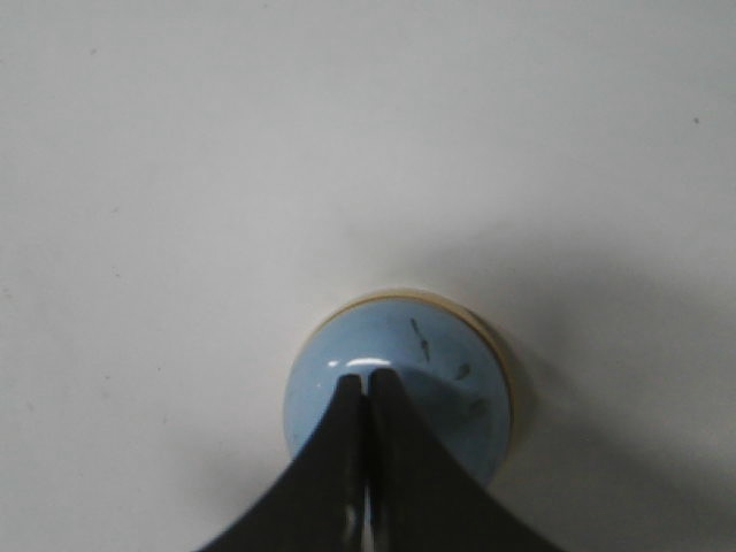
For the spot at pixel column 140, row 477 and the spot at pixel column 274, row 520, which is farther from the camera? the spot at pixel column 140, row 477
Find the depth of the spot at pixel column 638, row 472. ~0.155 m
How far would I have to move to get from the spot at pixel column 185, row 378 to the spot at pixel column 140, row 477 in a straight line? ~0.034 m
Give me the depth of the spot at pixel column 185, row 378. ~0.175 m
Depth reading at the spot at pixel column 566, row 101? ~0.159 m
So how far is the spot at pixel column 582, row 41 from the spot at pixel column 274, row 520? ~0.147 m
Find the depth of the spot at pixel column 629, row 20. ~0.156 m
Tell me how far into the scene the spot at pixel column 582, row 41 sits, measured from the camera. ~0.158 m
